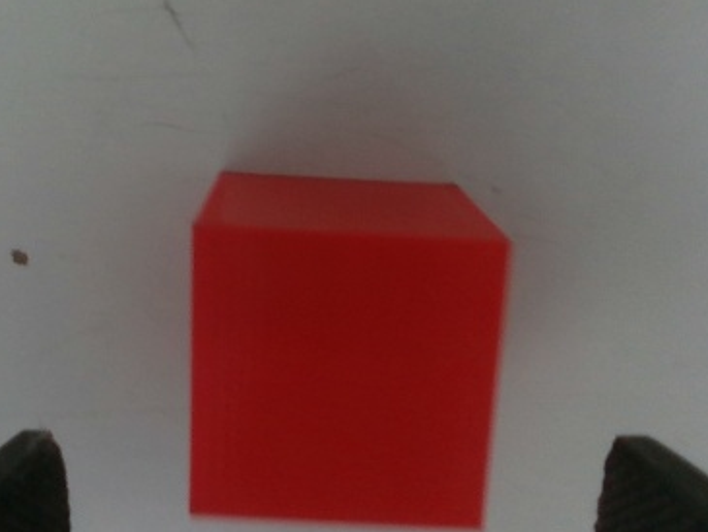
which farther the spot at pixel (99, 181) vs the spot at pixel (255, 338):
the spot at pixel (99, 181)
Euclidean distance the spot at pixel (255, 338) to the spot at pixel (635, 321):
3.6 inches
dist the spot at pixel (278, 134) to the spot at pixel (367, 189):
0.8 inches
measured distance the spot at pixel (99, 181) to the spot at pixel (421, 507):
3.5 inches
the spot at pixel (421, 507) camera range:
5.7 inches
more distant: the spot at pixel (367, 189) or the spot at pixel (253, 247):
the spot at pixel (367, 189)
